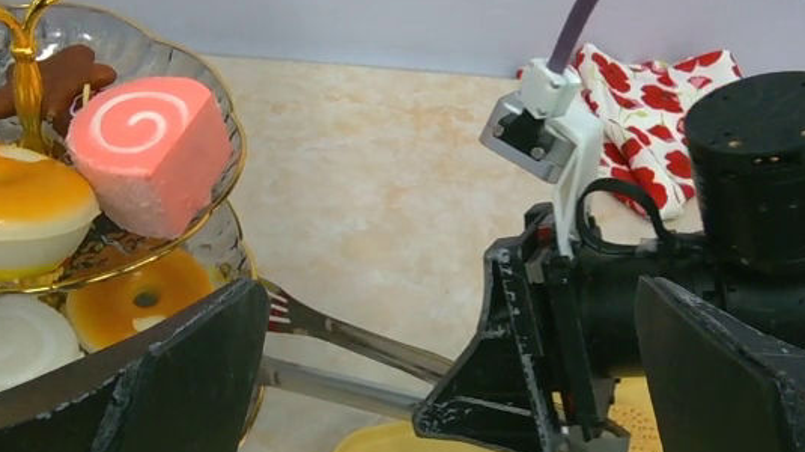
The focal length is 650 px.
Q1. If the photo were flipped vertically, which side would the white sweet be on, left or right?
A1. Left.

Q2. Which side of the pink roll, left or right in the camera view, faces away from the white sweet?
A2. Right.

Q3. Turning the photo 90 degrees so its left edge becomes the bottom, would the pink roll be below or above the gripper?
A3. Below.

